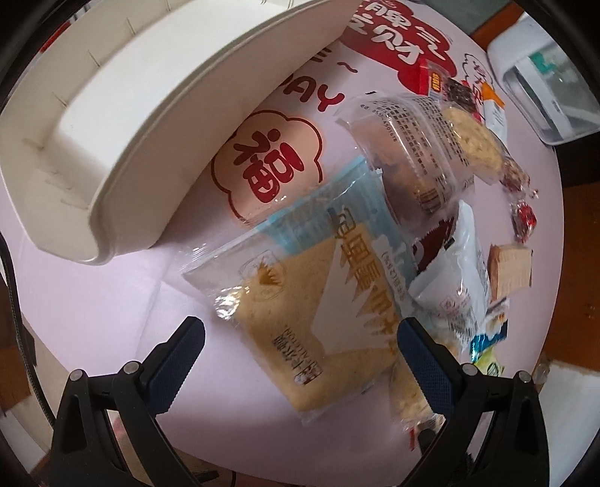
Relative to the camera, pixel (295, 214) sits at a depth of thirteen centimetres.
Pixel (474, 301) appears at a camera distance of fourteen centimetres.
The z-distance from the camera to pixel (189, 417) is fourteen centimetres.
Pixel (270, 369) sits twelve centimetres from the camera.
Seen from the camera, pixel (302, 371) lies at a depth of twelve centimetres.
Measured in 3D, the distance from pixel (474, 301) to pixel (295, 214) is fifteen centimetres.
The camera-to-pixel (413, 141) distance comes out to thirteen centimetres.
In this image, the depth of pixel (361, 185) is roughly fourteen centimetres.
